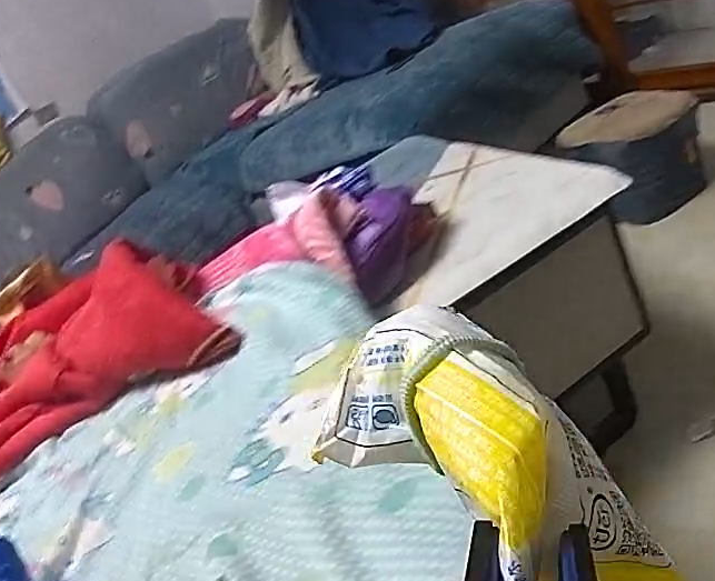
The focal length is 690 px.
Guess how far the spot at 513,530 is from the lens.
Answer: Approx. 10.6 cm.
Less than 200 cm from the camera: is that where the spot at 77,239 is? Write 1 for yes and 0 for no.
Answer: 0
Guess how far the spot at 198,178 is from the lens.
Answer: Approx. 243.2 cm.
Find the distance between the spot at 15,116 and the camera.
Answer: Approx. 279.3 cm.
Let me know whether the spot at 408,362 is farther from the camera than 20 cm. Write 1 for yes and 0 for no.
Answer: 0
